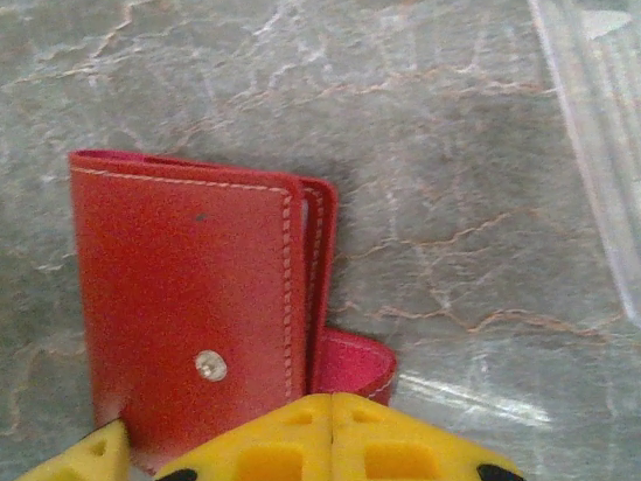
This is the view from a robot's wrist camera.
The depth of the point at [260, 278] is 11.0 cm.
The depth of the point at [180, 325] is 12.4 cm.
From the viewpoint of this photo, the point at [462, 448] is 6.7 cm away.
